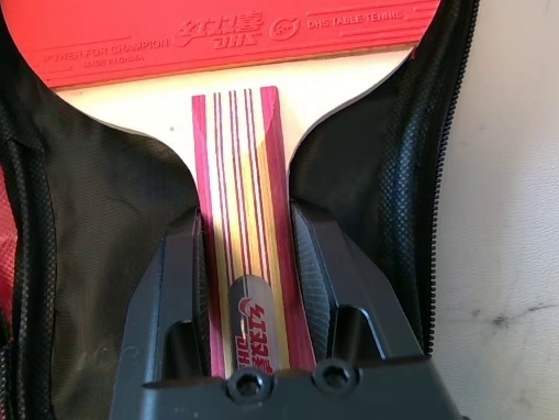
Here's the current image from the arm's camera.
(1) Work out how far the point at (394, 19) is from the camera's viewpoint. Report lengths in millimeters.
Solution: It's roughly 122 millimetres from the lens.
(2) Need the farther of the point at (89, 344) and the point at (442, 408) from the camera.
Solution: The point at (89, 344), I'd say.
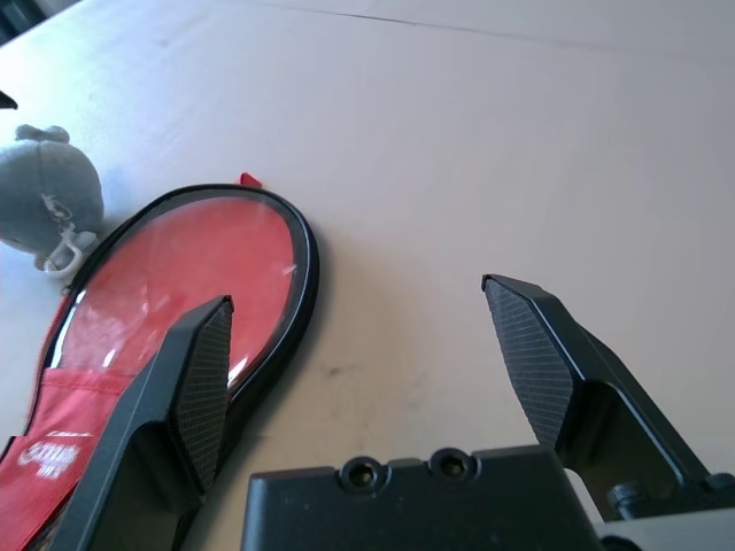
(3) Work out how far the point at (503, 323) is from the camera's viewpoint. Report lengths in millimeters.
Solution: It's roughly 122 millimetres from the lens.
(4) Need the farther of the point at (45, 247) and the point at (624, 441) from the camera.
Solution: The point at (45, 247), I'd say.
